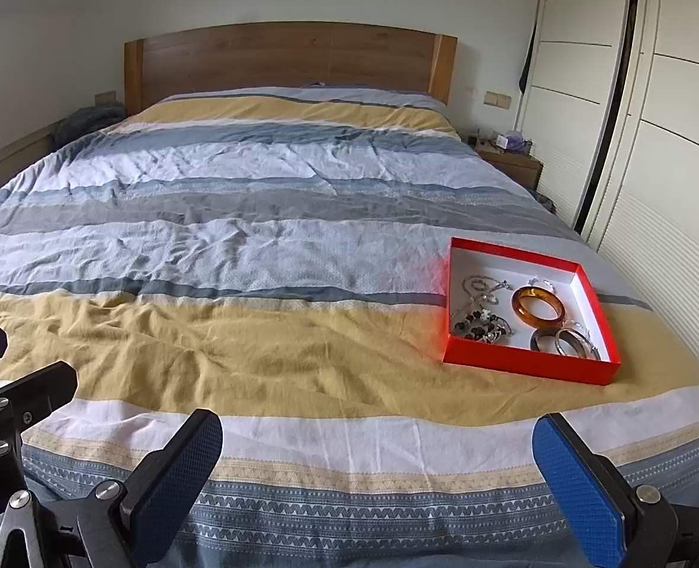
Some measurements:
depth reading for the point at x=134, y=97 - 1.6 m.
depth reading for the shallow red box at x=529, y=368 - 0.3 m.
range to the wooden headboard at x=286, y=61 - 1.6 m.
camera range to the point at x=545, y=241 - 0.6 m.
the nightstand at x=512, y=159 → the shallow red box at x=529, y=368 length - 1.7 m.
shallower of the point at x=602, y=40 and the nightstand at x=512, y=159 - The point at x=602, y=40.
